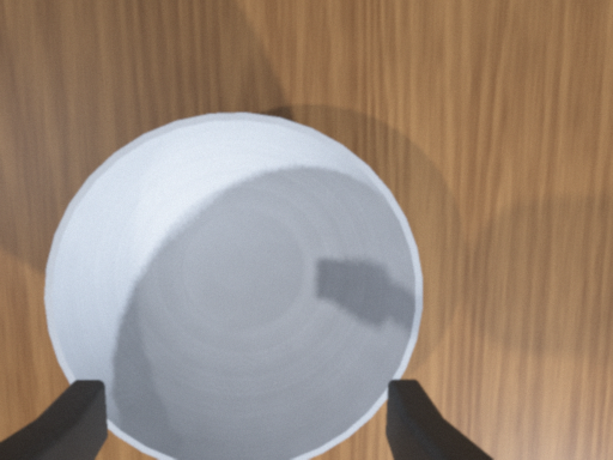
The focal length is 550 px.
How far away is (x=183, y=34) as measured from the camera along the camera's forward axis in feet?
0.88

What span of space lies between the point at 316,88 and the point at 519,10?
111 millimetres

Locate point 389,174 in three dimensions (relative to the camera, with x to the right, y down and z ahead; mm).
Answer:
(44, -29, 288)

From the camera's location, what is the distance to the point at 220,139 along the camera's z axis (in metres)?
0.24

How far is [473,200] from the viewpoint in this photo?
0.29m

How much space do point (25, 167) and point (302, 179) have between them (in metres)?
0.14

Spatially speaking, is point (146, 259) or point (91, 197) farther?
point (146, 259)

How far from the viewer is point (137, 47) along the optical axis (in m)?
0.27

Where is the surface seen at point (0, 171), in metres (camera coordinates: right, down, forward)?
(-0.153, -0.029, 0.273)

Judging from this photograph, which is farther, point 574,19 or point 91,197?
point 574,19

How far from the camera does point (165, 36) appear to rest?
0.27 metres

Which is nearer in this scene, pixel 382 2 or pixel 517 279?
pixel 382 2

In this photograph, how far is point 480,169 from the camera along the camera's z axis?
29.2cm

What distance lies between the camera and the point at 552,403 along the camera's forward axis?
320 millimetres

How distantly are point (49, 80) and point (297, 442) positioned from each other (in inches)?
8.30

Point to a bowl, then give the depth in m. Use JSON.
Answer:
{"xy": [235, 290], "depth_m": 0.289}

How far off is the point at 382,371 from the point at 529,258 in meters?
0.11

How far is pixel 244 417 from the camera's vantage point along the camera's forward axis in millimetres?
271
